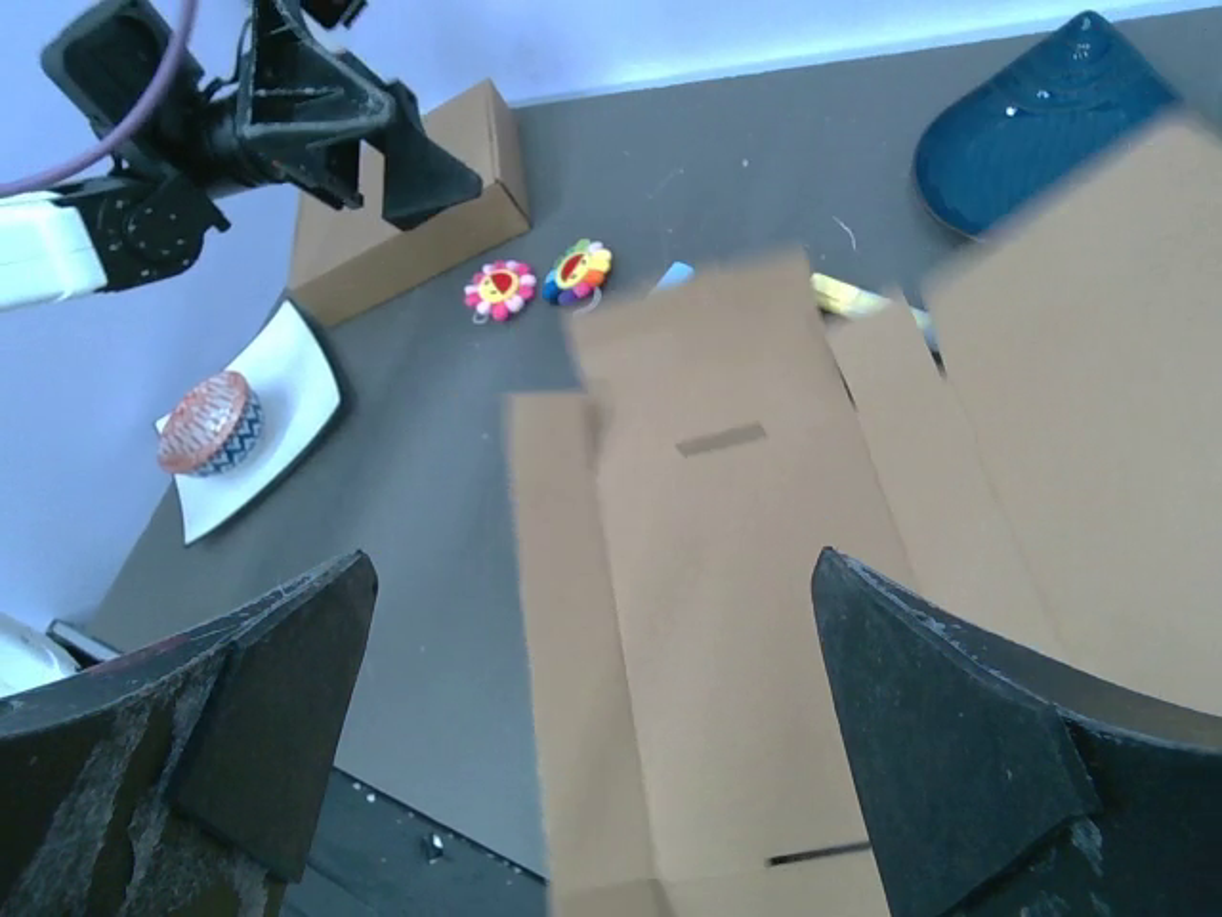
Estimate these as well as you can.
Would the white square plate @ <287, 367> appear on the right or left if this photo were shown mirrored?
right
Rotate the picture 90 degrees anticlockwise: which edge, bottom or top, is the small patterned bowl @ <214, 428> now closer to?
bottom
